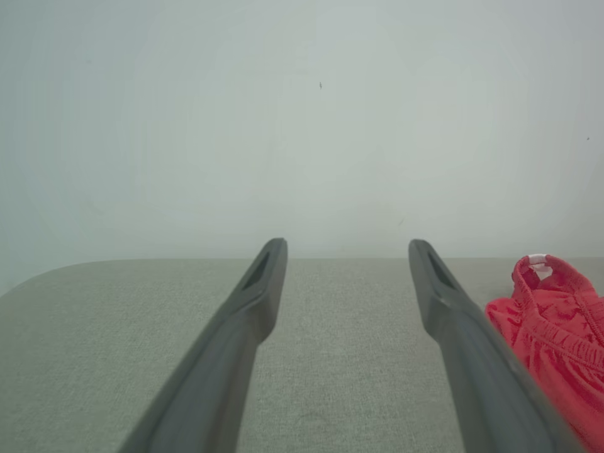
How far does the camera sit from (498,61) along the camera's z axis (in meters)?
0.500

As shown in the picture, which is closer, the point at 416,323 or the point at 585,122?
the point at 416,323

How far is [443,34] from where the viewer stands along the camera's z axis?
0.482 meters

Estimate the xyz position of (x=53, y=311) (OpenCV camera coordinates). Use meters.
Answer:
(-0.266, 0.091, 0.349)

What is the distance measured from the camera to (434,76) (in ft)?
1.661

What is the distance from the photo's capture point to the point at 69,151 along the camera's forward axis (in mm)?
538

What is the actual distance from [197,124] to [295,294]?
1.131ft

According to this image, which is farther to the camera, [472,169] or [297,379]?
[472,169]

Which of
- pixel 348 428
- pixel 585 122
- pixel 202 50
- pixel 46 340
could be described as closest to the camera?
pixel 348 428

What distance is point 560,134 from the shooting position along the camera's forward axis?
552 millimetres

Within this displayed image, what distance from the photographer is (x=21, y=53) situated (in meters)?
0.478

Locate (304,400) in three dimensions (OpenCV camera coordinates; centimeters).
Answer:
(0.2, 13.3, 23.6)

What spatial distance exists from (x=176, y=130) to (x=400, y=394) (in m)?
0.505

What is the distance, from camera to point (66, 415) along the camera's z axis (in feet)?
0.760

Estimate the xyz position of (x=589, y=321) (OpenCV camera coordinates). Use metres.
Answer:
(0.243, 0.082, 0.231)

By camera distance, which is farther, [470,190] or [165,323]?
[470,190]

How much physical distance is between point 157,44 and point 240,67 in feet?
0.418

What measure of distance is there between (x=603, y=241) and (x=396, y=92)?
25.40 inches

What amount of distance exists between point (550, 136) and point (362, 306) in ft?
1.811

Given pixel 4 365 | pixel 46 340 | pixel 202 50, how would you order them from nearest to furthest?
pixel 4 365 < pixel 46 340 < pixel 202 50

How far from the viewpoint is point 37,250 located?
60.4cm

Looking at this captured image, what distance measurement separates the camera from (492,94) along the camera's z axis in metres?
0.520

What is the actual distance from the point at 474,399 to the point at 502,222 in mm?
692
